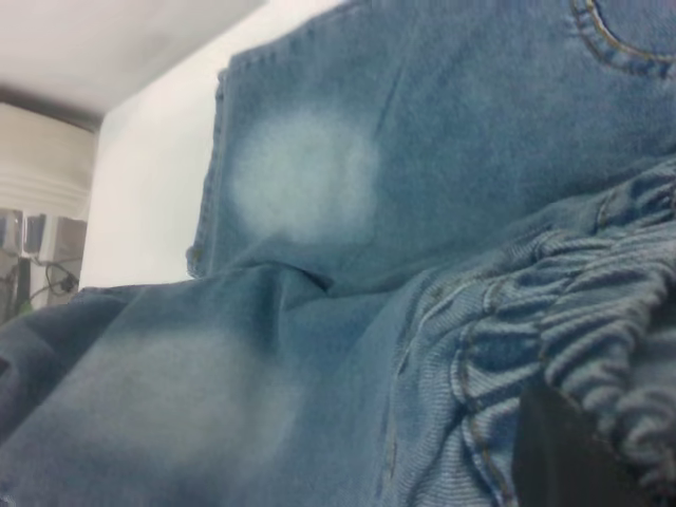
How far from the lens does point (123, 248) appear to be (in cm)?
80.2

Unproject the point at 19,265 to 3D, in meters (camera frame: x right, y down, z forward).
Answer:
(-0.945, 0.016, 1.960)

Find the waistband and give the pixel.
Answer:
(570, 339)

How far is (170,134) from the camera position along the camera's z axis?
2.343 ft

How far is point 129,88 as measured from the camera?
0.925 metres

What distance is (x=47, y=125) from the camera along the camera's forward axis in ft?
3.302

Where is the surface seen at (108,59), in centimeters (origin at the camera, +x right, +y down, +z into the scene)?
(-28.8, -25.9, 83.5)

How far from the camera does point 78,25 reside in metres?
0.755

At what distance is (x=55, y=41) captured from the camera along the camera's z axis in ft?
2.635

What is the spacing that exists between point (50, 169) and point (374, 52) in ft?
2.379

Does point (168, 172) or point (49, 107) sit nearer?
point (168, 172)

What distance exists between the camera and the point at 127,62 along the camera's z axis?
0.839 metres

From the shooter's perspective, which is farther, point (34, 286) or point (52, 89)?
point (34, 286)

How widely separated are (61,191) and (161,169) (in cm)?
37.9

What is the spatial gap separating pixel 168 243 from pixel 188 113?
13.8cm

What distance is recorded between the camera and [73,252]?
1599 millimetres

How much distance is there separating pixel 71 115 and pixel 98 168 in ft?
0.650

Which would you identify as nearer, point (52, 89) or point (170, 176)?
point (170, 176)
